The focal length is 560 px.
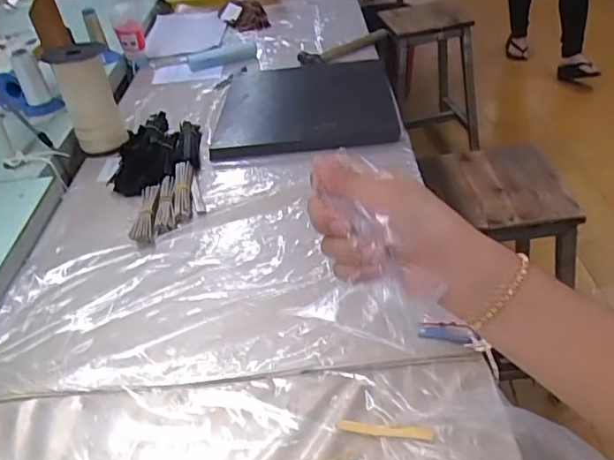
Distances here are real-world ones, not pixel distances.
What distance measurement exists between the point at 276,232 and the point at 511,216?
52.9 centimetres

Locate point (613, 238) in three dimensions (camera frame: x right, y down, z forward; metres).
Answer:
(0.948, 0.027, 1.720)

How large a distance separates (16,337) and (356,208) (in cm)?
44.3

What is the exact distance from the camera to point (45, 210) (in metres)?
0.785

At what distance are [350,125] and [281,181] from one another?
0.546ft

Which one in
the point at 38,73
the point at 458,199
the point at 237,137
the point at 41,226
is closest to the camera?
the point at 41,226

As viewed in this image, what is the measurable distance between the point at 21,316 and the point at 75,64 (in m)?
0.402

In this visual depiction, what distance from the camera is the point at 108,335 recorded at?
0.598 metres

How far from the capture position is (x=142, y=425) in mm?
504

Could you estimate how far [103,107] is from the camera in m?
0.892

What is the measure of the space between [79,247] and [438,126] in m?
1.605

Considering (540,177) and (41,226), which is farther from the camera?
(540,177)

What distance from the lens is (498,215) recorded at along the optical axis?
1.040m

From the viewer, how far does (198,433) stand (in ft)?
1.636

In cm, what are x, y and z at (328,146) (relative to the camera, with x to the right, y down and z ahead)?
(3.3, -12.9, 86.2)

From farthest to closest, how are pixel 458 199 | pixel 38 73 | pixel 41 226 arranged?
pixel 458 199 → pixel 38 73 → pixel 41 226

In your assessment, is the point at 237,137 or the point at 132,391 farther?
the point at 237,137

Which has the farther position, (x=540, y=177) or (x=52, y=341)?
(x=540, y=177)

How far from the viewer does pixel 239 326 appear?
582 mm

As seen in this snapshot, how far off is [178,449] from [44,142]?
1.903 feet

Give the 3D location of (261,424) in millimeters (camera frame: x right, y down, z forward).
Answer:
(-39, 170, 494)

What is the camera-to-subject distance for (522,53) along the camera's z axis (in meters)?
2.638

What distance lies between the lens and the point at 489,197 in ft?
3.534
